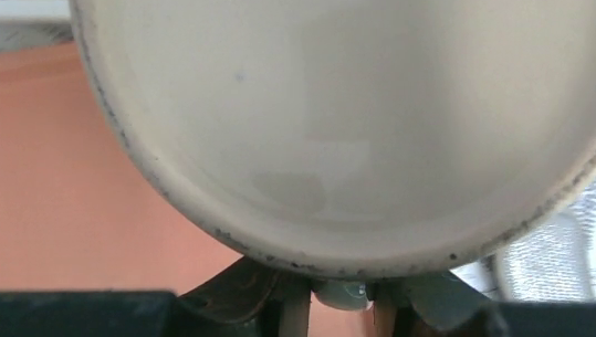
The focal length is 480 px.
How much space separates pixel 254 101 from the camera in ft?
0.288

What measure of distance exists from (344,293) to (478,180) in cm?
5.2

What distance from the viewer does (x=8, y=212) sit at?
0.252 meters

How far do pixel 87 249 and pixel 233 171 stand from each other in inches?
7.95

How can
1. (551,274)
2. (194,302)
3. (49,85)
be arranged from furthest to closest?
1. (551,274)
2. (49,85)
3. (194,302)

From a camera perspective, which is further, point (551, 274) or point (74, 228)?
point (551, 274)

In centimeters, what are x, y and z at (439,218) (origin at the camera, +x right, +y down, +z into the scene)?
(2.5, 0.9, 8.3)

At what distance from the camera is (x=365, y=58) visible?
0.084 m

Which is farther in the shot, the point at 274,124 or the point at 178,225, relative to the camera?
the point at 178,225

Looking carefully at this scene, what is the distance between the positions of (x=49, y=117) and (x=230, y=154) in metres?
0.204

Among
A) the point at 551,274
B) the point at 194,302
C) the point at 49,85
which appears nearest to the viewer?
the point at 194,302

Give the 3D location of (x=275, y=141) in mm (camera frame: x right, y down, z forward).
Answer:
(-4, -5, 88)

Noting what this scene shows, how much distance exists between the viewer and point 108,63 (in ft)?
0.280

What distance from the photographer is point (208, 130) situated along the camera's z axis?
89 millimetres

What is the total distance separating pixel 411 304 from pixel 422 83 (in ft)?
0.124

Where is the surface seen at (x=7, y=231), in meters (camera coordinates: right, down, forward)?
(-0.143, 0.031, 0.252)

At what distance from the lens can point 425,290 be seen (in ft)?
0.265

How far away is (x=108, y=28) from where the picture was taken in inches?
3.37

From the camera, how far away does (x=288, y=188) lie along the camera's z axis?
3.46 inches

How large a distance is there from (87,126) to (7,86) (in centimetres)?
4.1

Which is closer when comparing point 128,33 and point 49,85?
point 128,33

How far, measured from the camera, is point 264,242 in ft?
0.275

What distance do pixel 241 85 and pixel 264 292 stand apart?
0.121 feet
